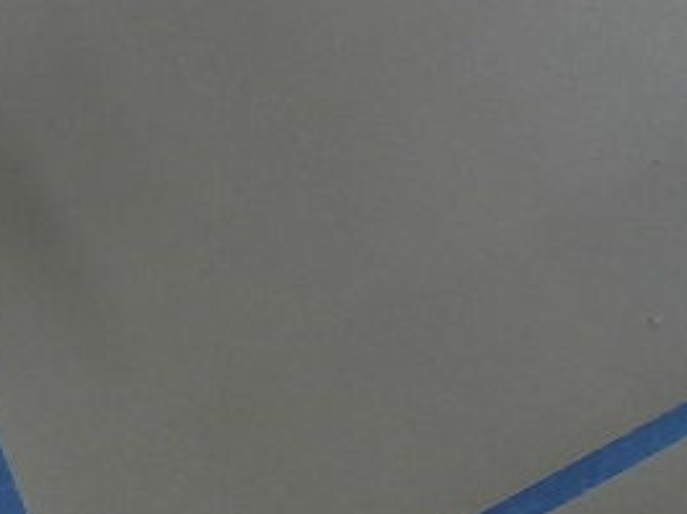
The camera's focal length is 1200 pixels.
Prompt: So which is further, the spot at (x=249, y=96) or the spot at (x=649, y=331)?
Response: The spot at (x=249, y=96)

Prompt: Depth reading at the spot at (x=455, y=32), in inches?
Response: 17.2 in

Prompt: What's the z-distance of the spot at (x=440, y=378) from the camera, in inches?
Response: 14.9 in

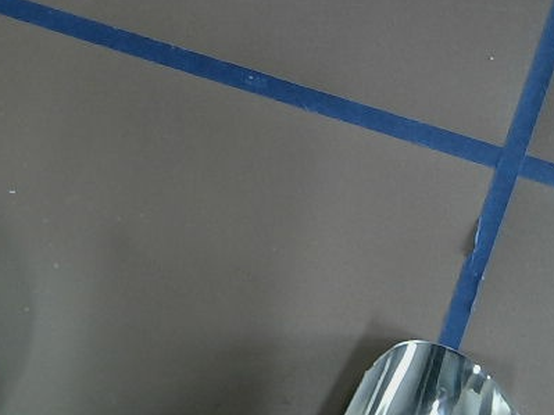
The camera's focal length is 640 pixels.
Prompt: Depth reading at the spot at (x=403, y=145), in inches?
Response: 11.3 in

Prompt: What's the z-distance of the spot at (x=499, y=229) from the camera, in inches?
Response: 11.4 in

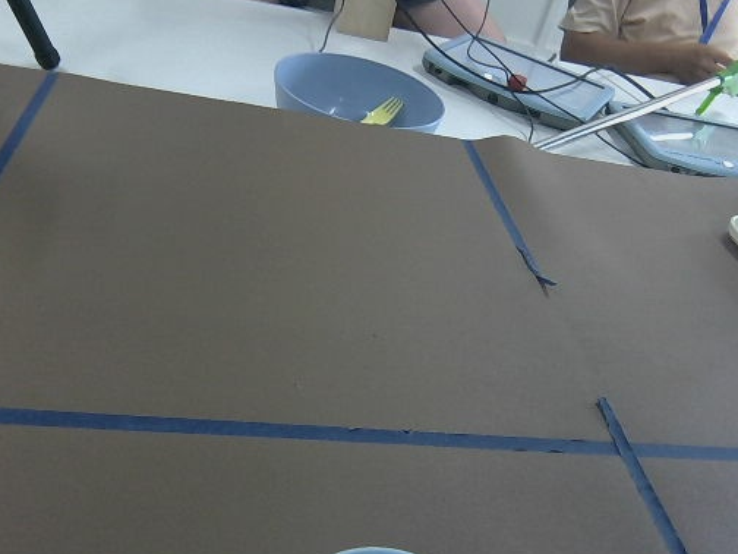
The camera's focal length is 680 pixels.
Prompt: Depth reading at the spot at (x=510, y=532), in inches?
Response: 13.3 in

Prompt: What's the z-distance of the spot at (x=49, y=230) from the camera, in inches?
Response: 17.5 in

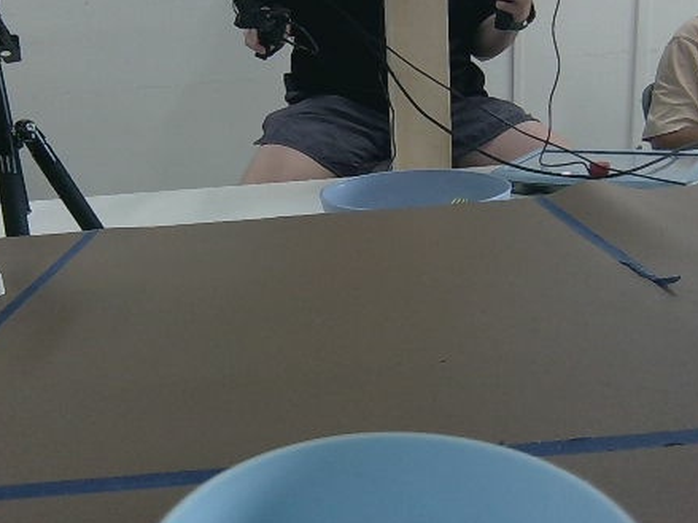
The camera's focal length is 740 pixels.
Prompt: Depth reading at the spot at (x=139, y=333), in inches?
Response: 16.8 in

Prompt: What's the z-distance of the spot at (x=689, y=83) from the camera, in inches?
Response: 64.9 in

